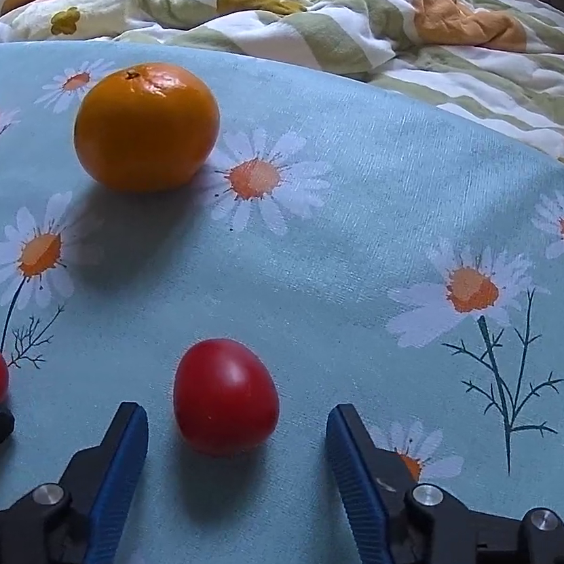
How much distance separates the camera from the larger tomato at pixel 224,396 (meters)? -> Roughly 0.108 m.
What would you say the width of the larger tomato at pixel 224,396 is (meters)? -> Roughly 0.029 m.
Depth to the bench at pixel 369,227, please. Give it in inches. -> Roughly 6.0 in.
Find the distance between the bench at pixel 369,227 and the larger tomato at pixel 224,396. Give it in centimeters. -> Roughly 9.0 cm.
